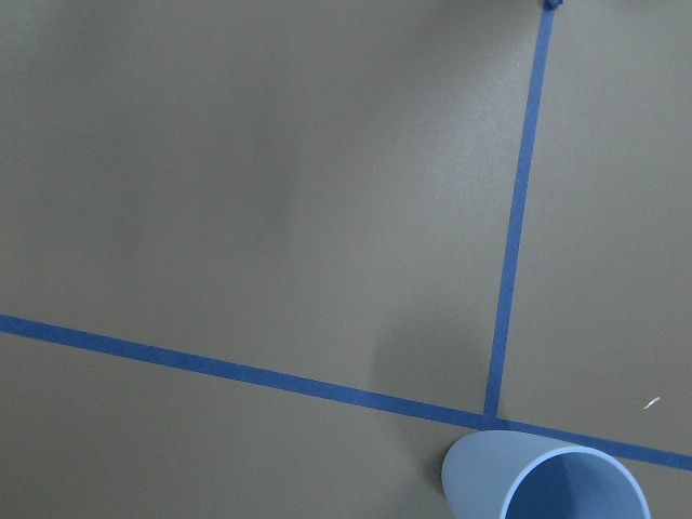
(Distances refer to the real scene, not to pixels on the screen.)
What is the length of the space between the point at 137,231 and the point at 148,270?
0.086 feet

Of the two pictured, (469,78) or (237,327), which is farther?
(469,78)

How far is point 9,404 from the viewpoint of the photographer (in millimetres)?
297

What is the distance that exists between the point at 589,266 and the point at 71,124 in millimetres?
368

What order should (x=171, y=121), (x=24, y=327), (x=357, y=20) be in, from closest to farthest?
(x=24, y=327), (x=171, y=121), (x=357, y=20)

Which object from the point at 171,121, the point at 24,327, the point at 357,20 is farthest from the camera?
the point at 357,20

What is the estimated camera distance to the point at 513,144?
1.211 ft

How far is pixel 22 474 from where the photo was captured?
11.53 inches

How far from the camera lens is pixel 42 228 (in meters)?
0.313

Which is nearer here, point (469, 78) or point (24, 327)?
point (24, 327)

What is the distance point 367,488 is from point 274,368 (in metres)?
0.097

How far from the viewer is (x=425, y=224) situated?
35.0 cm

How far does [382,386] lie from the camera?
1.085 feet

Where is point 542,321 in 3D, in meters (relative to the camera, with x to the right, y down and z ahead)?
(0.138, 0.042, 0.354)

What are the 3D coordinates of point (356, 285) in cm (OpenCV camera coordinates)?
(0.7, 1.6, 33.7)

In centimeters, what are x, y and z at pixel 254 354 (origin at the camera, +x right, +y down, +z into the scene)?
(-5.9, 5.9, 32.2)

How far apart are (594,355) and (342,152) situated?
228mm

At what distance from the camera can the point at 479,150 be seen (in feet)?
1.195

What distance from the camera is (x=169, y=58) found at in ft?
1.113

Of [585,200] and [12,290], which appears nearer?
[12,290]

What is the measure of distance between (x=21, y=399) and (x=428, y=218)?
280 mm

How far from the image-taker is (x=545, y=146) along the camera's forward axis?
14.67 inches

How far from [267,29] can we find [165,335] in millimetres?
220
